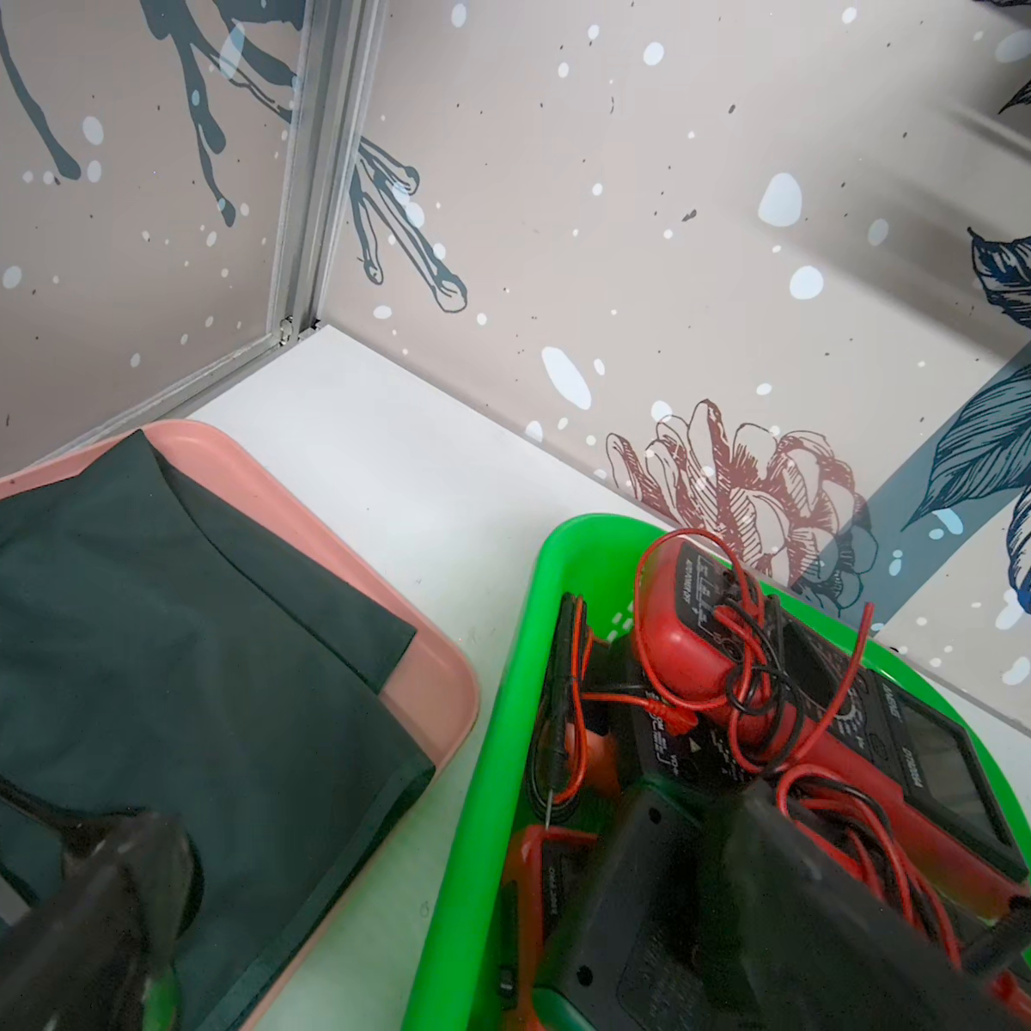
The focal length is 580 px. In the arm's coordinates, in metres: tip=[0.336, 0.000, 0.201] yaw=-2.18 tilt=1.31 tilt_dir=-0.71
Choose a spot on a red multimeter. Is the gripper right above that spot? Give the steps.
Red multimeter: pixel (896, 749)
Where the gripper would land: (286, 1019)
Offset right in the picture ~ 0.237 m
Offset up in the picture ~ 0.085 m
Picture right, in the arm's axes = (cos(yaw), sin(yaw)) = (cos(-2.18), sin(-2.18)) = (-0.572, -0.820)
Picture up, in the arm's axes = (-sin(yaw), cos(yaw)) = (0.820, -0.572)
Move = offset right * picture right + offset up * picture up = 0.237 * (-0.572, -0.820) + 0.085 * (0.820, -0.572) = (-0.066, -0.243) m
New position = tip + move = (0.336, 0.000) + (-0.066, -0.243) = (0.270, -0.243) m
Length of the move = sqrt((-0.066)**2 + (-0.243)**2) = 0.252 m
Lined up (within 0.02 m)? 0.252 >= 0.02, so no
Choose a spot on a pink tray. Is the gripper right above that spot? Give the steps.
Pink tray: pixel (432, 696)
Where the gripper would land: (286, 1019)
Offset right in the picture ~ 0.053 m
Offset up in the picture ~ 0.134 m
Picture right, in the arm's axes = (cos(yaw), sin(yaw)) = (cos(-2.18), sin(-2.18)) = (-0.572, -0.820)
Picture up, in the arm's axes = (-sin(yaw), cos(yaw)) = (0.820, -0.572)
Move = offset right * picture right + offset up * picture up = 0.053 * (-0.572, -0.820) + 0.134 * (0.820, -0.572) = (0.080, -0.120) m
New position = tip + move = (0.336, 0.000) + (0.080, -0.120) = (0.416, -0.120) m
Length of the move = sqrt(0.080**2 + (-0.120)**2) = 0.144 m
Lined up (within 0.02 m)? 0.144 >= 0.02, so no
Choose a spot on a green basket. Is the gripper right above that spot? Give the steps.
Green basket: pixel (593, 549)
Where the gripper would land: (286, 1019)
Offset right in the picture ~ 0.115 m
Offset up in the picture ~ 0.183 m
Picture right, in the arm's axes = (cos(yaw), sin(yaw)) = (cos(-2.18), sin(-2.18)) = (-0.572, -0.820)
Picture up, in the arm's axes = (-sin(yaw), cos(yaw)) = (0.820, -0.572)
Move = offset right * picture right + offset up * picture up = 0.115 * (-0.572, -0.820) + 0.183 * (0.820, -0.572) = (0.084, -0.199) m
New position = tip + move = (0.336, 0.000) + (0.084, -0.199) = (0.420, -0.199) m
Length of the move = sqrt(0.084**2 + (-0.199)**2) = 0.216 m
Lined up (within 0.02 m)? 0.216 >= 0.02, so no
